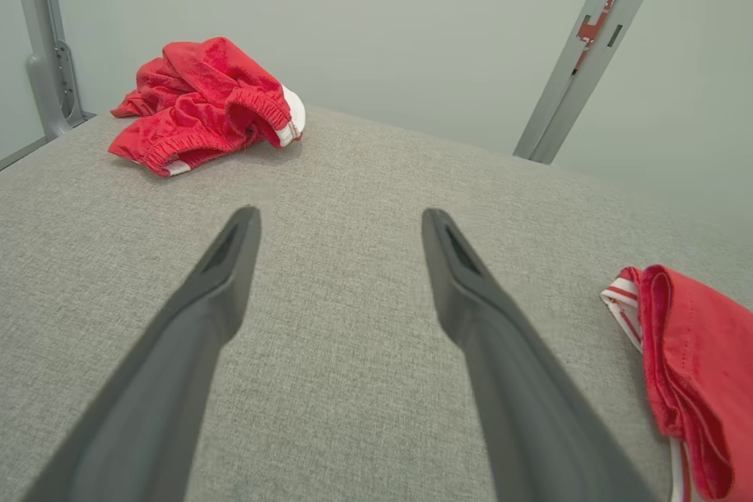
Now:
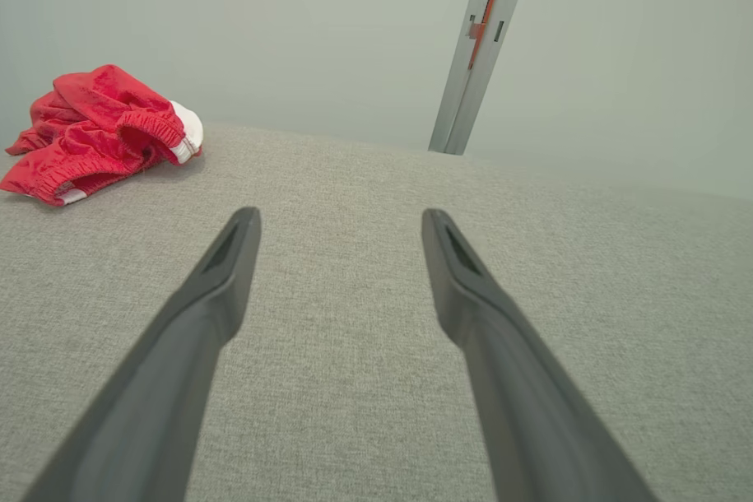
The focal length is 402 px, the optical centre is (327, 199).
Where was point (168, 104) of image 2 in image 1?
[277, 84]
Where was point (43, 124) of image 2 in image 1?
[150, 90]
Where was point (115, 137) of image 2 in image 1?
[223, 112]
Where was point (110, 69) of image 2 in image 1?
[221, 42]
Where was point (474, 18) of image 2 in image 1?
[589, 19]
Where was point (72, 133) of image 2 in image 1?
[182, 105]
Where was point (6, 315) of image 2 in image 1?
[114, 285]
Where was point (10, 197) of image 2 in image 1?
[116, 161]
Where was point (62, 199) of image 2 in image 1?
[169, 170]
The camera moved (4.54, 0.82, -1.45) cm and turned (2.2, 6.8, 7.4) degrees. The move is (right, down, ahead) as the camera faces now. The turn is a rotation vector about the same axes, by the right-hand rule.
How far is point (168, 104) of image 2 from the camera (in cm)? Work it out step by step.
Same point in image 1: (277, 84)
Lens distortion: small
Corrected for the turn = (277, 84) rotated by (-2.2, -6.8, -7.4) degrees = (215, 109)
Shift in x = 215 - 168 = 47 px
Pixels from centre = 215 - 327 = -112 px
Depth = (focal length * move right - pixels from centre * move ahead) / shift = (402 * 4.54 - (-112) * (-1.45)) / 47 = (1825.08 - 162.4) / 47 = 1662.68 / 47 = 35.4 cm
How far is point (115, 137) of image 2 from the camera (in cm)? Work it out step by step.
Same point in image 1: (223, 112)
Lens distortion: small
Corrected for the turn = (223, 112) rotated by (-2.2, -6.8, -7.4) degrees = (161, 143)
Shift in x = 161 - 115 = 46 px
Pixels from centre = 161 - 327 = -166 px
Depth = (focal length * move right - pixels from centre * move ahead) / shift = (402 * 4.54 - (-166) * (-1.45)) / 46 = (1825.08 - 240.7) / 46 = 1584.38 / 46 = 34.4 cm
